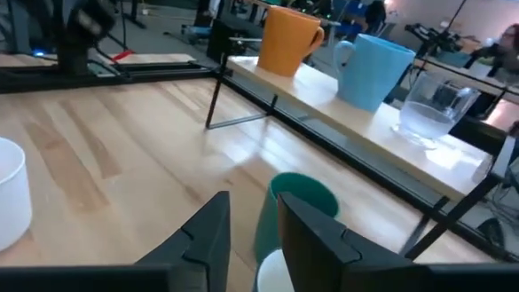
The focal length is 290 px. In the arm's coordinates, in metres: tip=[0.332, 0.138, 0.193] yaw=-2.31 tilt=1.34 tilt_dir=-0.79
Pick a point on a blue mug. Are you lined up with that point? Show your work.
Blue mug: at (380, 60)
Spot straight below the gripper: below the image
Error right in the image ≈ 0.205 m
Error up in the image ≈ 0.341 m
Image right, in the arm's axes = (cos(yaw), sin(yaw)) = (cos(-2.31), sin(-2.31)) = (-0.674, -0.739)
Image up, in the arm's axes = (-sin(yaw), cos(yaw)) = (0.739, -0.674)
Move = error right × image right + error up × image up = 0.205 × (-0.674, -0.739) + 0.341 × (0.739, -0.674) = (0.114, -0.381) m
Target = tip + move = (0.332, 0.138) + (0.114, -0.381) = (0.446, -0.243) m
Length of the move = √(0.114² + (-0.381)²) = 0.398 m
Lined up (within 0.02 m)? 0.398 ≥ 0.02, so no
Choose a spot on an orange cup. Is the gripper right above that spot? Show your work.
Orange cup: at (293, 35)
Spot straight below the gripper: below the image
Error right in the image ≈ 0.084 m
Error up in the image ≈ 0.403 m
Image right, in the arm's axes = (cos(yaw), sin(yaw)) = (cos(-2.31), sin(-2.31)) = (-0.674, -0.739)
Image up, in the arm's axes = (-sin(yaw), cos(yaw)) = (0.739, -0.674)
Move = error right × image right + error up × image up = 0.084 × (-0.674, -0.739) + 0.403 × (0.739, -0.674) = (0.241, -0.334) m
Target = tip + move = (0.332, 0.138) + (0.241, -0.334) = (0.573, -0.196) m
Length of the move = √(0.241² + (-0.334)²) = 0.412 m
Lined up (within 0.02 m)? 0.412 ≥ 0.02, so no
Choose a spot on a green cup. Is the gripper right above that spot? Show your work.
Green cup: at (307, 189)
Spot straight below the gripper: below the image
Error right in the image ≈ 0.106 m
Error up in the image ≈ 0.179 m
Image right, in the arm's axes = (cos(yaw), sin(yaw)) = (cos(-2.31), sin(-2.31)) = (-0.674, -0.739)
Image up, in the arm's axes = (-sin(yaw), cos(yaw)) = (0.739, -0.674)
Move = error right × image right + error up × image up = 0.106 × (-0.674, -0.739) + 0.179 × (0.739, -0.674) = (0.061, -0.199) m
Target = tip + move = (0.332, 0.138) + (0.061, -0.199) = (0.393, -0.061) m
Length of the move = √(0.061² + (-0.199)²) = 0.208 m
Lined up (within 0.02 m)? 0.208 ≥ 0.02, so no
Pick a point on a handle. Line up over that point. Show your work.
Handle: at (344, 44)
Spot straight below the gripper: below the image
Error right in the image ≈ 0.160 m
Error up in the image ≈ 0.377 m
Image right, in the arm's axes = (cos(yaw), sin(yaw)) = (cos(-2.31), sin(-2.31)) = (-0.674, -0.739)
Image up, in the arm's axes = (-sin(yaw), cos(yaw)) = (0.739, -0.674)
Move = error right × image right + error up × image up = 0.160 × (-0.674, -0.739) + 0.377 × (0.739, -0.674) = (0.171, -0.372) m
Target = tip + move = (0.332, 0.138) + (0.171, -0.372) = (0.503, -0.234) m
Length of the move = √(0.171² + (-0.372)²) = 0.409 m
Already lined up (within 0.02 m)? 0.409 ≥ 0.02, so no
